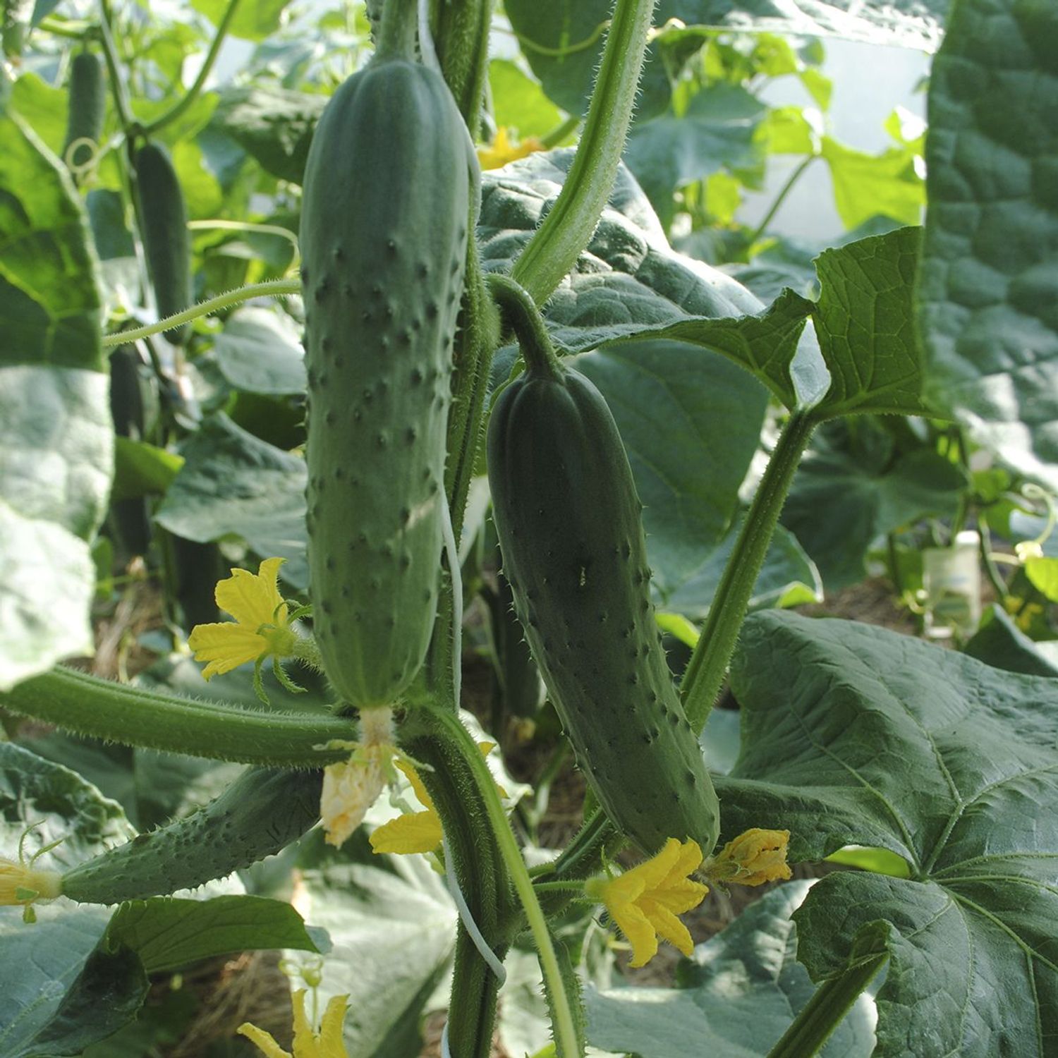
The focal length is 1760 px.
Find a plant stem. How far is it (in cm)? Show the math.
Pixel: (744, 573)
Edge pixels: (690, 719), (801, 412)
Apparent size = sqrt((801 - 690)^2 + (719 - 412)^2) = 326 px
Real size ≈ 8.8 cm
Depth = focal length * real size / apparent size = 1760 * 8.8 / 326 = 47.5 cm
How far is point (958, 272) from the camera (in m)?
0.327
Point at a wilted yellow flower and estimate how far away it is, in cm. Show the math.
Pixel: (357, 776)
Edge pixels: (328, 842), (388, 709)
Apparent size = sqrt((388 - 328)^2 + (842 - 709)^2) = 146 px
Real size ≈ 2.8 cm
Depth = focal length * real size / apparent size = 1760 * 2.8 / 146 = 33.8 cm
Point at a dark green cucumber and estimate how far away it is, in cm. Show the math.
Pixel: (380, 364)
Edge pixels: (369, 702), (391, 4)
Apparent size = sqrt((391 - 369)^2 + (702 - 4)^2) = 698 px
Real size ≈ 13.0 cm
Depth = focal length * real size / apparent size = 1760 * 13.0 / 698 = 32.8 cm
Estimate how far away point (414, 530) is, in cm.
32.8
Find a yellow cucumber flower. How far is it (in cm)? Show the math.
Pixel: (251, 628)
Edge pixels: (257, 696), (266, 558)
Apparent size = sqrt((266 - 257)^2 + (696 - 558)^2) = 138 px
Real size ≈ 3.2 cm
Depth = focal length * real size / apparent size = 1760 * 3.2 / 138 = 40.8 cm
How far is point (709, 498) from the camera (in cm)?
69.8
